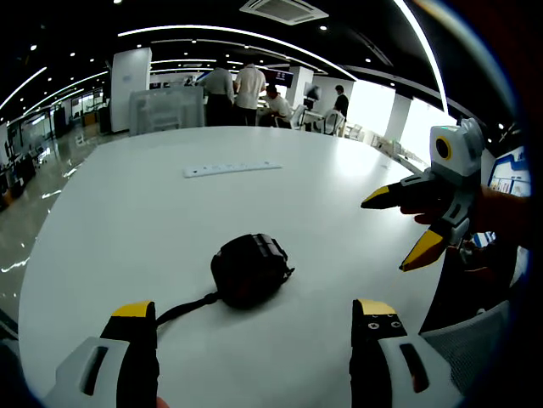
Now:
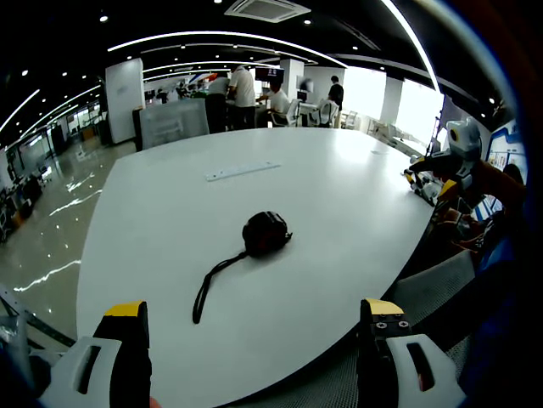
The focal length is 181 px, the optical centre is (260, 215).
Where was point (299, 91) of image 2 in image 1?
[306, 98]
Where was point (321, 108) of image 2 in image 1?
[327, 117]
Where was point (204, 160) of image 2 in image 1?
[189, 152]
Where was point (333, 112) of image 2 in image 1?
[339, 123]
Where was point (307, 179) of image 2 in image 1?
[314, 188]
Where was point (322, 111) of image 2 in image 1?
[328, 121]
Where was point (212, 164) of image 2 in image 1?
[197, 158]
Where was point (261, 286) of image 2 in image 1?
[237, 354]
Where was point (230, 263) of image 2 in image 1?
[189, 309]
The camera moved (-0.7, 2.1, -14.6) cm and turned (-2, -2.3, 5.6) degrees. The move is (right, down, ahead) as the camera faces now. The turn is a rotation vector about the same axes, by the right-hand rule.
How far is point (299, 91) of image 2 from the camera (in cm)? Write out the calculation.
In image 1: (306, 98)
Lens distortion: too large to triangulate
Depth by eye ≈ 382.4 cm
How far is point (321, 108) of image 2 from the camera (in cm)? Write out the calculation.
In image 1: (327, 117)
Lens distortion: too large to triangulate
Depth by eye ≈ 282.2 cm
